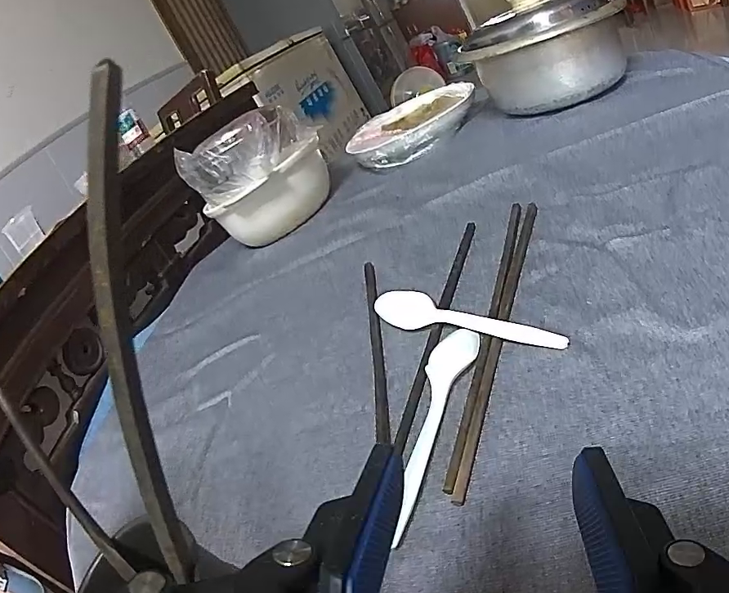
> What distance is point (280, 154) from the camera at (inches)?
23.5 inches
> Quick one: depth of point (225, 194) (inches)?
23.9 inches
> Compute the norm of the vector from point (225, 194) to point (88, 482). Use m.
0.368 meters
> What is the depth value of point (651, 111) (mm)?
399 millimeters
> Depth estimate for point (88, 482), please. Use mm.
437 millimeters
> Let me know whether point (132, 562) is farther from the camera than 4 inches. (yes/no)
yes
